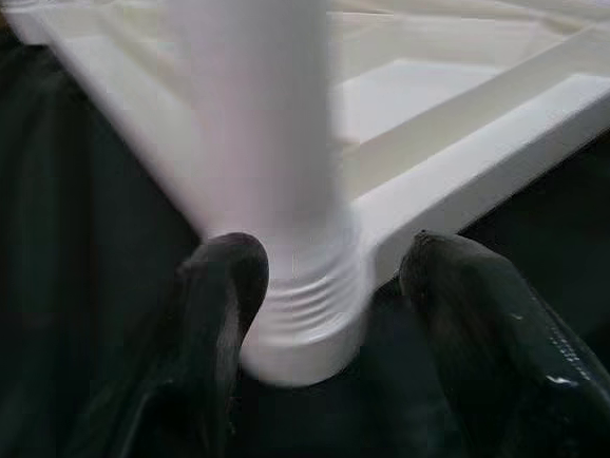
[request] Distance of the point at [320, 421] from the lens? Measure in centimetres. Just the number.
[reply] 13.6
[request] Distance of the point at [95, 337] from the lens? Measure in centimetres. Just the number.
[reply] 16.7
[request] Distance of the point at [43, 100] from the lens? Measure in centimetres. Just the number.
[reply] 32.7
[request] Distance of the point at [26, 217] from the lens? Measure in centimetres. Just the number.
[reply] 22.6
